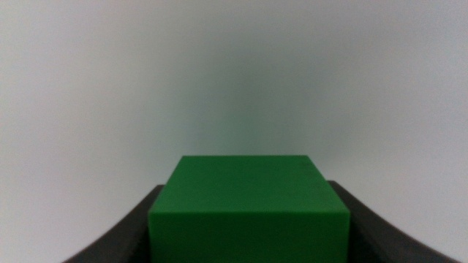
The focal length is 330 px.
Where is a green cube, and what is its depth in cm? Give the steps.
Pixel: (246, 208)
Endpoints: (151, 209), (346, 209)
Apparent size = 346 - 151 = 195 px
True size: about 5.4 cm
Distance = focal length * true size / apparent size = 330 * 5.4 / 195 = 9.1 cm
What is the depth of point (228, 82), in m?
0.174
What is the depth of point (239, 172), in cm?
12.5
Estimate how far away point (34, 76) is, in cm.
18.2
